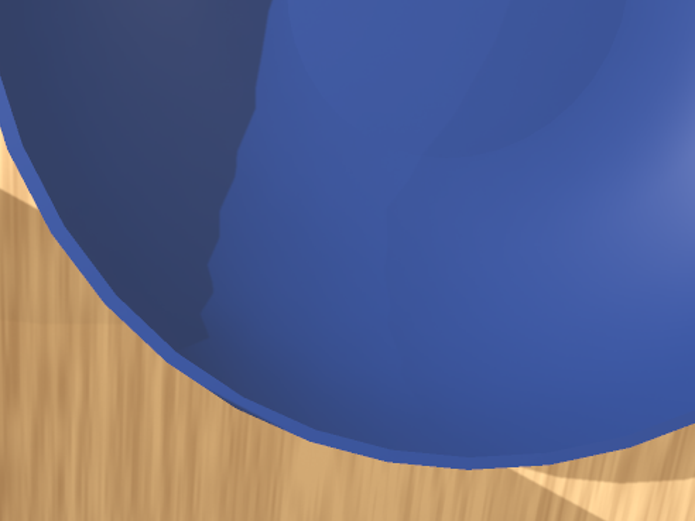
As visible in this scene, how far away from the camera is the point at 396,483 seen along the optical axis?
0.239 meters

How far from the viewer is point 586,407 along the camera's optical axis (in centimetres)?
19.0

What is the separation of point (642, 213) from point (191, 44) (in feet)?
0.378

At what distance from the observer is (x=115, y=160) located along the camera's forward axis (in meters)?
0.175

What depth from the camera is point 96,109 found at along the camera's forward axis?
17.3 centimetres

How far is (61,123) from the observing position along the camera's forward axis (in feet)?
0.536

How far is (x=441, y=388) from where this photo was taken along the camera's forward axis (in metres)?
0.194

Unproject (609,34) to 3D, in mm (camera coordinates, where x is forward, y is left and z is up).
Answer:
(207, -62, 54)

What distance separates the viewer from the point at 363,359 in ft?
0.637

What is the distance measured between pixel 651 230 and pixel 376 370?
0.246ft

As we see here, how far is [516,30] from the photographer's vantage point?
0.204 m

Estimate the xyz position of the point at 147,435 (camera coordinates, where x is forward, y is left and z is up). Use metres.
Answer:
(0.226, 0.056, -0.049)

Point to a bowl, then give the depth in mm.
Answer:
(447,172), 211 mm
